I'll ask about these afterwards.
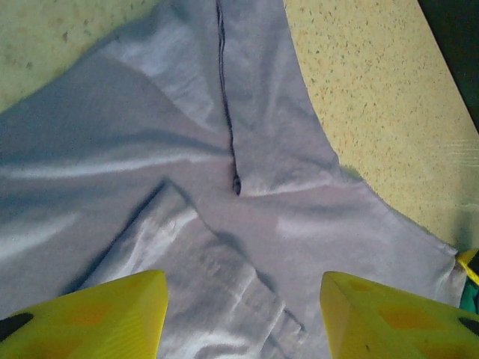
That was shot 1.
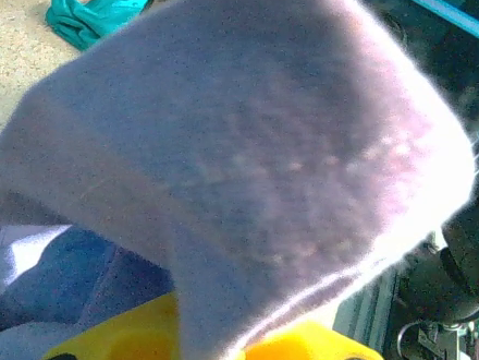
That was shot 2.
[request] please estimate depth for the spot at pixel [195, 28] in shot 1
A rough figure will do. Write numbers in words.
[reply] one hundred seventy-four millimetres
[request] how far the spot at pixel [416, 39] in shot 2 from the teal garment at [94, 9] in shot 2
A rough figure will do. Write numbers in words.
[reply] four hundred sixty-four millimetres
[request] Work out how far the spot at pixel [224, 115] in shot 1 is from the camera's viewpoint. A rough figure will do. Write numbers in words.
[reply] one hundred ninety-one millimetres
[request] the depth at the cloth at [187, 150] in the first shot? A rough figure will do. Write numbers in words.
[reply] one hundred seventy-five millimetres
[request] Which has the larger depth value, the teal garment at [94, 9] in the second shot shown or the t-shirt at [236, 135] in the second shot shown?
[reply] the teal garment
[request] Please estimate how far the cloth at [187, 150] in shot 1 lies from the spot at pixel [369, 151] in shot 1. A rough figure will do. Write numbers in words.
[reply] two hundred eleven millimetres
